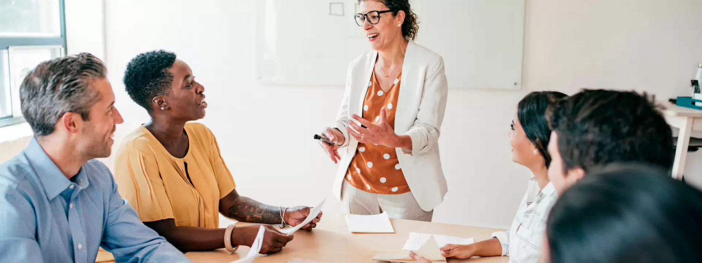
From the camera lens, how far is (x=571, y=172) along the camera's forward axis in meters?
0.99

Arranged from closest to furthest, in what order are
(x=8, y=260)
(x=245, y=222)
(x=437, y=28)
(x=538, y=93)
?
(x=8, y=260) → (x=538, y=93) → (x=245, y=222) → (x=437, y=28)

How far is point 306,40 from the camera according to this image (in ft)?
12.5

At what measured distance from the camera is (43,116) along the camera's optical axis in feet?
4.48

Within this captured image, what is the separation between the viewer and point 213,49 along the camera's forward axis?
3.96 m

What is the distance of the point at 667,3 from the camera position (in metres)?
3.42

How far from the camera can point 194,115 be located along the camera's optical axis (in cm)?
204

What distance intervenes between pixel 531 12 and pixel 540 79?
0.46 metres

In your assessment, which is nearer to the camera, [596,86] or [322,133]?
[322,133]

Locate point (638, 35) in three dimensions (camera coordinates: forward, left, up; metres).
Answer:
(3.48, -1.89, 0.63)

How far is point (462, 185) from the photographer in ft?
12.7

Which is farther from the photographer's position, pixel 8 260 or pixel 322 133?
pixel 322 133

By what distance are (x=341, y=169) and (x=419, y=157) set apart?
1.24 feet

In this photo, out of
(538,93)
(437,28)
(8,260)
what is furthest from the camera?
(437,28)

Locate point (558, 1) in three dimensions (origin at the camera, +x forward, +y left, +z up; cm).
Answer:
(352, -138, 86)

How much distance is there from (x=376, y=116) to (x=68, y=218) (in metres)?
1.32

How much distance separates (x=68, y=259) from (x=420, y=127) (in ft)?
4.45

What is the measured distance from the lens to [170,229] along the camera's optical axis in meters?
1.77

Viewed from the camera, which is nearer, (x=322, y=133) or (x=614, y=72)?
(x=322, y=133)

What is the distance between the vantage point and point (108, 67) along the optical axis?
13.3 ft

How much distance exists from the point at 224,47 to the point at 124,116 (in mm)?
977

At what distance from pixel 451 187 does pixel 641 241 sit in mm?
3505

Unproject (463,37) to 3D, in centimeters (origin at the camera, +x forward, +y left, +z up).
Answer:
(362, -77, 64)
